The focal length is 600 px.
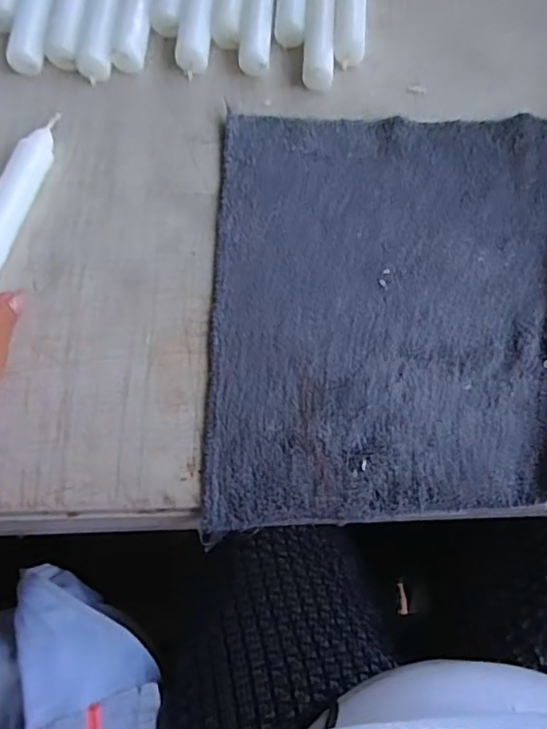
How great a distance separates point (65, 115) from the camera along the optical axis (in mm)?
479

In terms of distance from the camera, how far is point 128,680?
0.448 m

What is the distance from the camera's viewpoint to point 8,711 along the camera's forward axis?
1.459 feet

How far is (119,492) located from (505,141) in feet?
1.180

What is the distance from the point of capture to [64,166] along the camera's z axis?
0.458 m

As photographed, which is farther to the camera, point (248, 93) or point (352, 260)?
point (248, 93)

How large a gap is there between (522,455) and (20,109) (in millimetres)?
420

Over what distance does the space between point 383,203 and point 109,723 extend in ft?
1.367

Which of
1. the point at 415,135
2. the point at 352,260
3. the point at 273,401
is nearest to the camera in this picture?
the point at 273,401

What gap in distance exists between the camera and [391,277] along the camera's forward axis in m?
0.397

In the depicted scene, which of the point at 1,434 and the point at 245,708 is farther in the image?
the point at 245,708

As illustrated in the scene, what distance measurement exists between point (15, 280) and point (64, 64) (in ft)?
0.584

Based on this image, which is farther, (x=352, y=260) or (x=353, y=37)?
(x=353, y=37)

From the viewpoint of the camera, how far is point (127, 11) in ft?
1.628

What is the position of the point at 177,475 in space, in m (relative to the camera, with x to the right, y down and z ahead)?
(-0.054, 0.068, 0.356)

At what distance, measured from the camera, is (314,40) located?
48.0 centimetres

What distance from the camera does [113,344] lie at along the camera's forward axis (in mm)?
394

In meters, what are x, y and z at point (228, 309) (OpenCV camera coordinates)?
(-0.025, -0.030, 0.395)

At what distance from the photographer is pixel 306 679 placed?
1.386 ft

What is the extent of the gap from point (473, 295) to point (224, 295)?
16.1 centimetres

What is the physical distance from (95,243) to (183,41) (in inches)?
6.66

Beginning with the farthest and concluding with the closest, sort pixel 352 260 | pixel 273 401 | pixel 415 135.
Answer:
pixel 415 135 → pixel 352 260 → pixel 273 401

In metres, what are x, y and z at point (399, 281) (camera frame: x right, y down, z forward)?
(0.085, -0.051, 0.395)
